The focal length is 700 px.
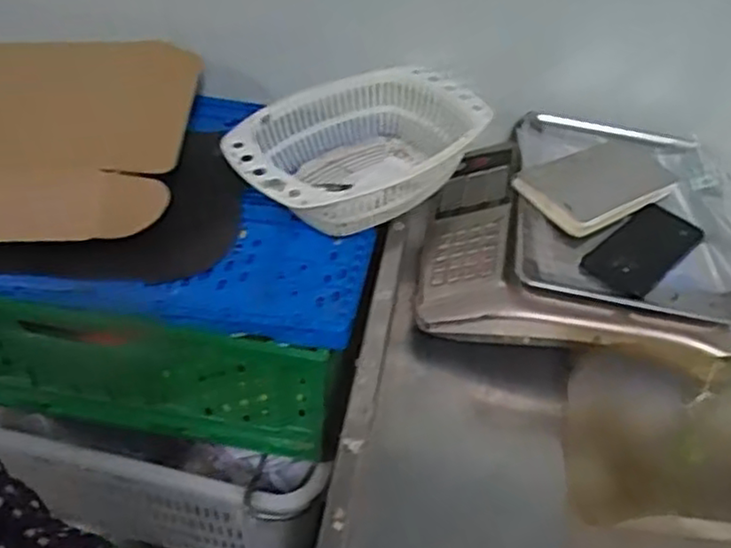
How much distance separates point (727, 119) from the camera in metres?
0.926

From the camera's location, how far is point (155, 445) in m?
1.024

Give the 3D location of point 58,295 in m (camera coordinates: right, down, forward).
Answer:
(-0.332, 0.023, 0.770)

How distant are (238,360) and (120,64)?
42.0cm

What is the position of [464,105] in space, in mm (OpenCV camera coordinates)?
(122, -207, 858)

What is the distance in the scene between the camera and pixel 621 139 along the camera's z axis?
860 millimetres

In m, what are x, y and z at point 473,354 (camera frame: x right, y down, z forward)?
(0.119, 0.088, 0.770)

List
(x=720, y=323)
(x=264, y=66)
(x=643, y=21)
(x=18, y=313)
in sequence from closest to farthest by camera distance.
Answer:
1. (x=720, y=323)
2. (x=18, y=313)
3. (x=643, y=21)
4. (x=264, y=66)

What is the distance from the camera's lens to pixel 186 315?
746mm

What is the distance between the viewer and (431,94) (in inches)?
35.32

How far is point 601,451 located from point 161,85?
2.256ft

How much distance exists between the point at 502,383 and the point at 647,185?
0.286 metres

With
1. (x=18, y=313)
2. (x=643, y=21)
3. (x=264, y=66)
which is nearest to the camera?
(x=18, y=313)

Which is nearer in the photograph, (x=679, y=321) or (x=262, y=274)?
(x=679, y=321)

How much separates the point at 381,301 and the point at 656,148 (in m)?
0.402

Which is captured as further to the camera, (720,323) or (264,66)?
(264,66)

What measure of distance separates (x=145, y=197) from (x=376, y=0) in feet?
2.007

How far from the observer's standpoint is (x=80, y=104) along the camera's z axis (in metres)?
0.954

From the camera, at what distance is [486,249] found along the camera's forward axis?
781 mm

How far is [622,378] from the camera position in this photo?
2.343ft

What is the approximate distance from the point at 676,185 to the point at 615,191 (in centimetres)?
8.6

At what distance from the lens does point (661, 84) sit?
0.947 m

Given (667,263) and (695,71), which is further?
(695,71)
